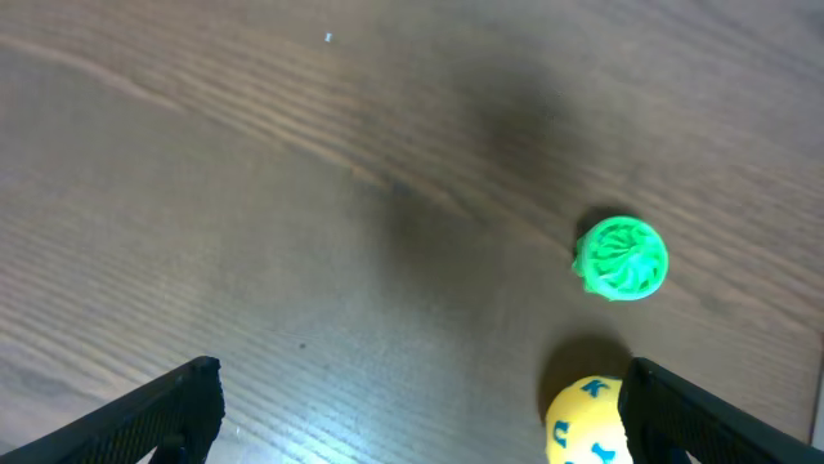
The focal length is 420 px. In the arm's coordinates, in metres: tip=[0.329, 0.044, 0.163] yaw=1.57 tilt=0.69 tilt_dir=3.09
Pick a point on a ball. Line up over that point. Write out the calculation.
Ball: at (585, 425)
Spot straight below the gripper: (401, 351)
Error right in the image ≈ 0.090 m
Error up in the image ≈ -0.034 m
Image right, in the arm's axes = (cos(yaw), sin(yaw)) = (cos(1.57), sin(1.57)) = (0.001, 1.000)
Image up, in the arm's axes = (-sin(yaw), cos(yaw)) = (-1.000, 0.001)
Move = error right × image right + error up × image up = 0.090 × (0.001, 1.000) + (-0.034) × (-1.000, 0.001) = (0.034, 0.090) m
Goal = tip + move = (0.329, 0.044) + (0.034, 0.090) = (0.363, 0.134) m
Length of the move = √(0.034² + 0.090²) = 0.096 m
Lined up before the move (within 0.02 m)? 0.096 ≥ 0.02, so no
